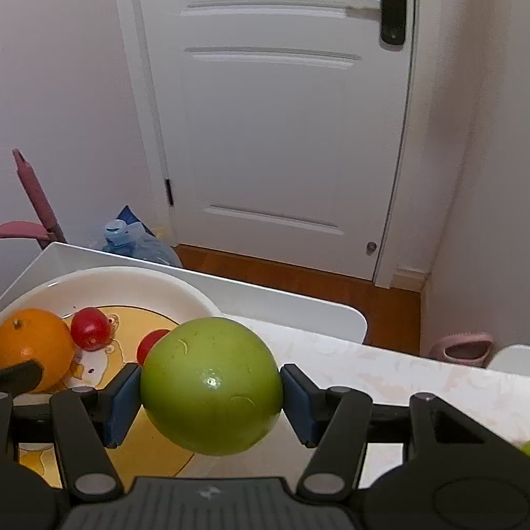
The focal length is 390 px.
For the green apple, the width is 0.047 metres.
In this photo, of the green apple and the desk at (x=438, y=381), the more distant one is the desk.
